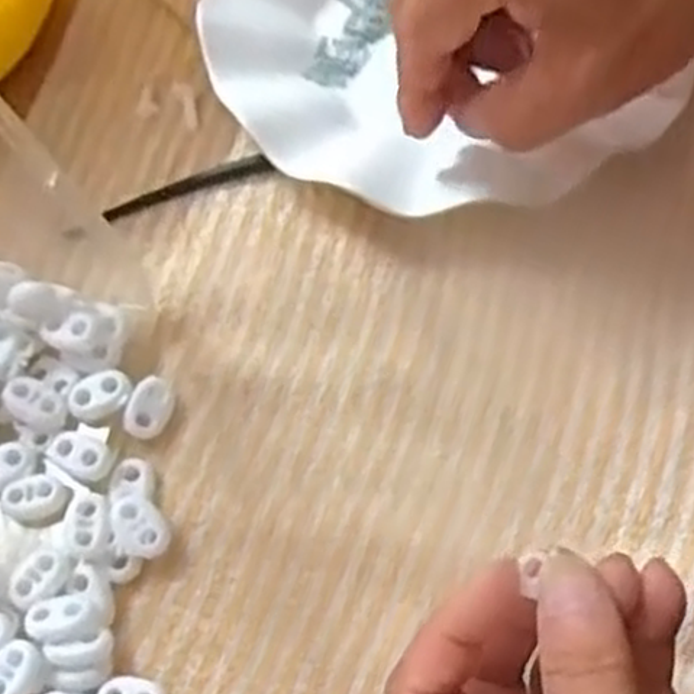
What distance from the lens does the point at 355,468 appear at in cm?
36.1

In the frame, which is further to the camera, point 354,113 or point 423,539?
point 354,113

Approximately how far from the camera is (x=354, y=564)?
1.121ft

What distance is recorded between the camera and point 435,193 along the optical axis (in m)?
0.382

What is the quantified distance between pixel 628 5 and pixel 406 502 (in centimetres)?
16.1

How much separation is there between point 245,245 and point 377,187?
5.6cm

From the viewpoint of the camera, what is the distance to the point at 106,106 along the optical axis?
0.448 m

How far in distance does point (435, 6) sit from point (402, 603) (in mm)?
182

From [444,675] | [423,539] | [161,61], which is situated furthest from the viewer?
[161,61]

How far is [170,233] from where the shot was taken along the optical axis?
0.413 meters

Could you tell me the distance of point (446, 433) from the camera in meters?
0.363

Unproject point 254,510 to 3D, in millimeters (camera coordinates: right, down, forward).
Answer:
(-31, 55, 357)

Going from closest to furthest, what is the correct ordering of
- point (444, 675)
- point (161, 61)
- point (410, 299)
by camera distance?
1. point (444, 675)
2. point (410, 299)
3. point (161, 61)

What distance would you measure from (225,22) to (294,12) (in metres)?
0.032

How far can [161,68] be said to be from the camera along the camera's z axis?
1.445 ft

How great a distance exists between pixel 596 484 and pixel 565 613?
9.8 cm

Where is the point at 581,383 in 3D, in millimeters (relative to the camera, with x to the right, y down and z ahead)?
(81, 13, 369)

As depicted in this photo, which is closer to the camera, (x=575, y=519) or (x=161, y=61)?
(x=575, y=519)

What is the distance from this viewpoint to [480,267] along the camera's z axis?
1.287ft

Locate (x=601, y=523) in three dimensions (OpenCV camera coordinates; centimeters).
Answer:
(8.3, 5.7, 34.0)

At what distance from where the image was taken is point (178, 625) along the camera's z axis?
1.120ft

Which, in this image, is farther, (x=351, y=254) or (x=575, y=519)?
(x=351, y=254)

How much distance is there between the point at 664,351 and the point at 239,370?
14.9 centimetres
